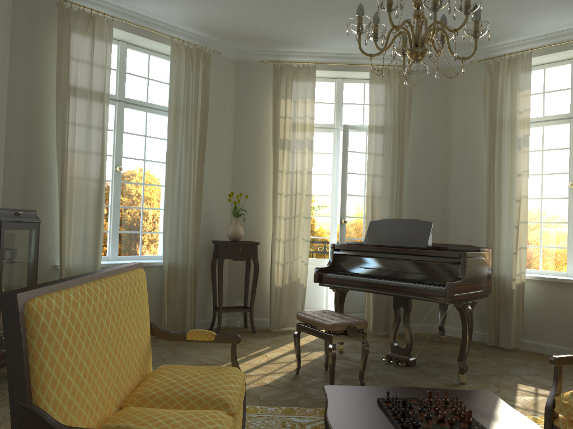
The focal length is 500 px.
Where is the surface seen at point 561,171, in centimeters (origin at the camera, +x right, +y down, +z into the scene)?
(322, -51, 582)

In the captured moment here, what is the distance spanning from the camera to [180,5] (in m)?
5.20

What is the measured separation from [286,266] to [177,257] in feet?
4.56

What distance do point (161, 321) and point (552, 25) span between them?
17.9 feet

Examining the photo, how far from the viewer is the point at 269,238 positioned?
6485 millimetres

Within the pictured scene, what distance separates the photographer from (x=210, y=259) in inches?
247

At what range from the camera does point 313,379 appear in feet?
14.1

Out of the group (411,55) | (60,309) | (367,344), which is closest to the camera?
(60,309)

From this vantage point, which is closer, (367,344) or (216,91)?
(367,344)

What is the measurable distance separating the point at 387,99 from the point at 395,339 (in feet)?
10.0

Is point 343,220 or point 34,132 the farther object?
point 343,220

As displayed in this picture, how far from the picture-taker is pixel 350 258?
5.12 m

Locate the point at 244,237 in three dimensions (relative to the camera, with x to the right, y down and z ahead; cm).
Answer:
(-54, 30, 649)

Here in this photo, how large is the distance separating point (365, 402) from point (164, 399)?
0.93 metres

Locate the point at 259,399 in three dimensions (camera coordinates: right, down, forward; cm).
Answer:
(-21, 140, 376)

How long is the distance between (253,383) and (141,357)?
187cm

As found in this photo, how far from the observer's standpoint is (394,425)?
2082 millimetres

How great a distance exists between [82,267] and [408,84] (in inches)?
175

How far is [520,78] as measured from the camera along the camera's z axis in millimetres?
5690

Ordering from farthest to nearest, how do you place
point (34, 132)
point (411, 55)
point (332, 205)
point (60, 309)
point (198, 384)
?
point (332, 205)
point (34, 132)
point (411, 55)
point (198, 384)
point (60, 309)

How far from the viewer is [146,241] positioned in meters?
6.00

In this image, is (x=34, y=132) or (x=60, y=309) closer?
(x=60, y=309)

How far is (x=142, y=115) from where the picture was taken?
19.5 feet
